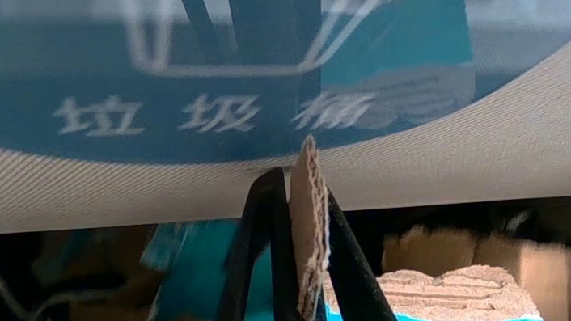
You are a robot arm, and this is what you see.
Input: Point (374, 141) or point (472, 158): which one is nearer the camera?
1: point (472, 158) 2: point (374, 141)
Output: 2
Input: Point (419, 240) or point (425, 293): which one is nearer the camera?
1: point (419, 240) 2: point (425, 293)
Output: 2
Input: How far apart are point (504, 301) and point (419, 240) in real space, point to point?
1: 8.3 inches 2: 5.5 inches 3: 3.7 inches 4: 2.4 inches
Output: 3
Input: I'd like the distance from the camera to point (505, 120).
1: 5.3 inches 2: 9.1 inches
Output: 1
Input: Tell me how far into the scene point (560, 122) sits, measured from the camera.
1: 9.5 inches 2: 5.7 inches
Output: 2
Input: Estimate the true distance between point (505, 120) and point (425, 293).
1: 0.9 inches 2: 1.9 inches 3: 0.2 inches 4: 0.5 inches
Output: 2
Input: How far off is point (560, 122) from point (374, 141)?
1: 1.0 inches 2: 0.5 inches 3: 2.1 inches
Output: 3
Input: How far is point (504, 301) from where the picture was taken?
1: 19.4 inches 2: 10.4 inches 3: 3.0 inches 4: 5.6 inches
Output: 4
